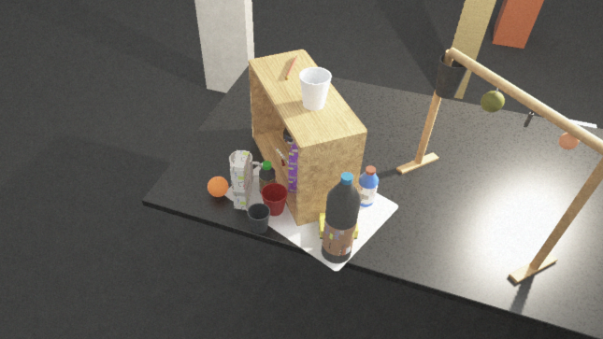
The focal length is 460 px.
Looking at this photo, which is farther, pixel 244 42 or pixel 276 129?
pixel 244 42

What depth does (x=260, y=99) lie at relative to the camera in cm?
161.5

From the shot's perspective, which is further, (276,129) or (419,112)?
(419,112)

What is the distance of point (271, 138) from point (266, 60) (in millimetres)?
308

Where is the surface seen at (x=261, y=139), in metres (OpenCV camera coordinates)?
(-0.150, -0.110, 1.698)

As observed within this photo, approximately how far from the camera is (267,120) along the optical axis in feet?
5.548

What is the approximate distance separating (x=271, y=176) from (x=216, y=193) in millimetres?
189

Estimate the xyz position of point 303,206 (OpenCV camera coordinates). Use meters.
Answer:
(0.004, 0.112, 1.369)

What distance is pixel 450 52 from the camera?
1.337 meters

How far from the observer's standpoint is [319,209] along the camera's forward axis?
4.617ft

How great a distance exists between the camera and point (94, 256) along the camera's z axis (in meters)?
2.149

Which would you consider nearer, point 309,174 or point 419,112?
point 309,174

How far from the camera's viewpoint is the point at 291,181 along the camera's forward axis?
4.831ft

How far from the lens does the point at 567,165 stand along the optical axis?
166.5cm

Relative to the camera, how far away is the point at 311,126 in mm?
1268

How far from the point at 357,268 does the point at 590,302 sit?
614 mm

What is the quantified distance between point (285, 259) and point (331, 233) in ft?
3.241
